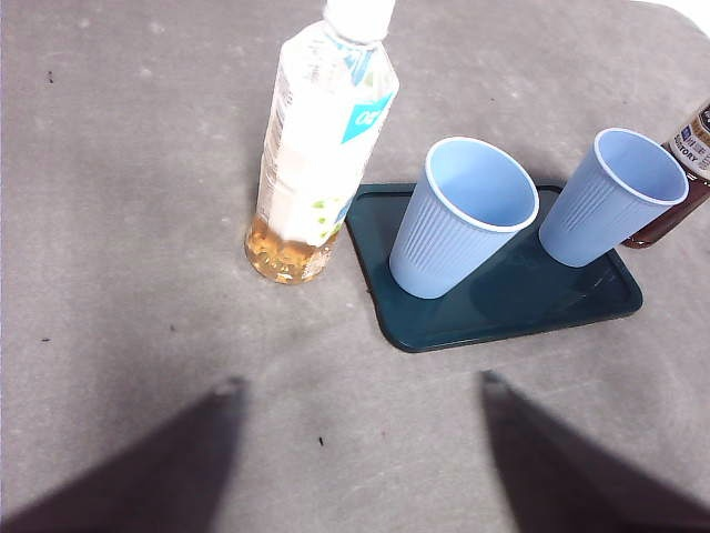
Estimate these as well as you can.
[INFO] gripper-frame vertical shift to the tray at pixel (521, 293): Down: 10.3 centimetres
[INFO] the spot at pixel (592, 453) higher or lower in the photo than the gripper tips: Lower
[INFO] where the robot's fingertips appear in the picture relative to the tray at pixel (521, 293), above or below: Below
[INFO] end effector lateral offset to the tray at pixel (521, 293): Right: 13.6 centimetres
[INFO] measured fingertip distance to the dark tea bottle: 43.1 centimetres
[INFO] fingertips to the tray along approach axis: 29.5 centimetres
